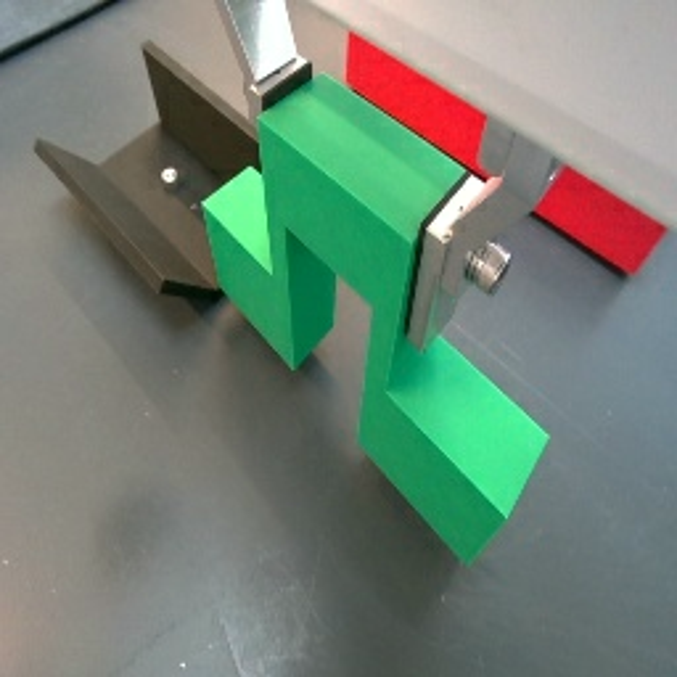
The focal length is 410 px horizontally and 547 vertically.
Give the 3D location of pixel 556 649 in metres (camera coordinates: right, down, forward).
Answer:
(0.096, 0.099, 0.173)

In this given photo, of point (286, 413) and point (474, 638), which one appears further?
point (286, 413)

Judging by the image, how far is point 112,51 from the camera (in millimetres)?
345

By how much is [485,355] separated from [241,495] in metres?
0.14

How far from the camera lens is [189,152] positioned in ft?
0.94

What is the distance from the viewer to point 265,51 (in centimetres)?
13.3

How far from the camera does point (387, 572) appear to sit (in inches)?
7.21

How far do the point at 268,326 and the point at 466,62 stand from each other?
0.481 feet

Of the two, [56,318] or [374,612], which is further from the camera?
[56,318]

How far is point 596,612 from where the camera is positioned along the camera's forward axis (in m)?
0.18

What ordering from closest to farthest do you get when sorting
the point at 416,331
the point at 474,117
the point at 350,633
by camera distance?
1. the point at 416,331
2. the point at 350,633
3. the point at 474,117

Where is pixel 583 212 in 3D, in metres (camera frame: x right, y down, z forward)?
(0.158, -0.059, 0.256)

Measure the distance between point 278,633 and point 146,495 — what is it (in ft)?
0.26

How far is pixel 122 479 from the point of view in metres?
0.20

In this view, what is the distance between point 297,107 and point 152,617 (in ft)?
0.54

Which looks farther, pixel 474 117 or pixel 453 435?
pixel 474 117

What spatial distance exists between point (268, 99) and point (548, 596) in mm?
192

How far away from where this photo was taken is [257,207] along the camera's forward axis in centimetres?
19.3

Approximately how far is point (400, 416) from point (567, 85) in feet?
0.33

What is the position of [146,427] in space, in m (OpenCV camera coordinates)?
(-0.093, 0.034, 0.208)

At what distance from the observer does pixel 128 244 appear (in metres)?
0.21

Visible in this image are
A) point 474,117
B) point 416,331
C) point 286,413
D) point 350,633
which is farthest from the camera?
point 474,117

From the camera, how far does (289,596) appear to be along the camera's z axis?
0.18 m
